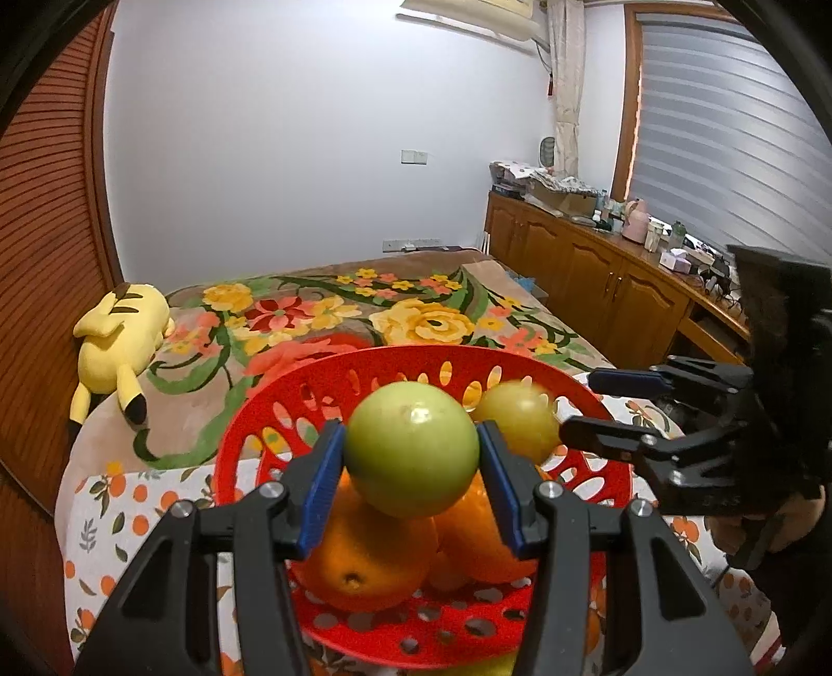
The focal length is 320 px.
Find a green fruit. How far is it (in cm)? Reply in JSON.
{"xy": [411, 446], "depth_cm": 9.2}
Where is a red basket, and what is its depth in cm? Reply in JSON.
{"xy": [333, 386], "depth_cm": 24.3}
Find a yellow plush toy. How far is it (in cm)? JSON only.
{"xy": [145, 320], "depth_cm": 64.8}
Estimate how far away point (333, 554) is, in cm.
10.6
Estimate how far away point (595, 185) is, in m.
1.634
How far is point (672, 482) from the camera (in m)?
0.086
